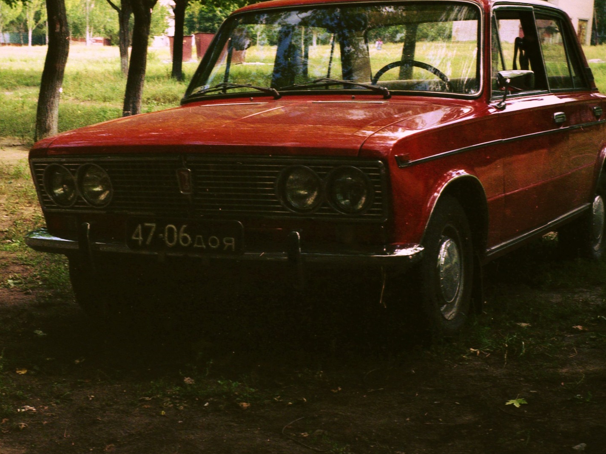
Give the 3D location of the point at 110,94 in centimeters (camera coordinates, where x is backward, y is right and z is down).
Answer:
(-2476, -546, -375)

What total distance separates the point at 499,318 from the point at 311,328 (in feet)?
3.52

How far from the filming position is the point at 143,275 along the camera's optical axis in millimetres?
4387

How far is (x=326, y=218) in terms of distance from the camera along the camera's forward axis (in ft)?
12.4

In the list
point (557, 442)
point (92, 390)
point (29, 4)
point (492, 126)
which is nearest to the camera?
point (557, 442)

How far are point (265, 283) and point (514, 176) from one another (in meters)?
1.64

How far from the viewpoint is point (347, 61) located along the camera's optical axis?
4989mm

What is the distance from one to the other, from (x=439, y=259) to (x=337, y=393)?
85cm

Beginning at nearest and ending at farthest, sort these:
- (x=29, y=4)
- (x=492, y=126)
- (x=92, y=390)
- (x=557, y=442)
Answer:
(x=557, y=442), (x=92, y=390), (x=492, y=126), (x=29, y=4)

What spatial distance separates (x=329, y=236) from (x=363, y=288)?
1.26 feet

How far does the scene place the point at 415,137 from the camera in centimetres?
384

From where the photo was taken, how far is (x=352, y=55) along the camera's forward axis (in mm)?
5002

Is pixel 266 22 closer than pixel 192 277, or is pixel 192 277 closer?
pixel 192 277

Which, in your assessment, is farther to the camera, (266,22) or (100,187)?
(266,22)

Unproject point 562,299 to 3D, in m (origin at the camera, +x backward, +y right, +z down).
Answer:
(-5.51, 1.60, 0.45)

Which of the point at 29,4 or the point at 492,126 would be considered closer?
the point at 492,126

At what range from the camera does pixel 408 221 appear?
3.83 m

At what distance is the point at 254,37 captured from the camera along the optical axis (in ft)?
17.5

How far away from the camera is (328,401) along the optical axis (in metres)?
3.75

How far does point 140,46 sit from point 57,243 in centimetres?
1028

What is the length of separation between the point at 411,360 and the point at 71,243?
1.74 meters

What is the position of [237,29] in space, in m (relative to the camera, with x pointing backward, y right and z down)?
(-5.48, -0.41, -1.23)

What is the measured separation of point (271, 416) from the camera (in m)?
3.58
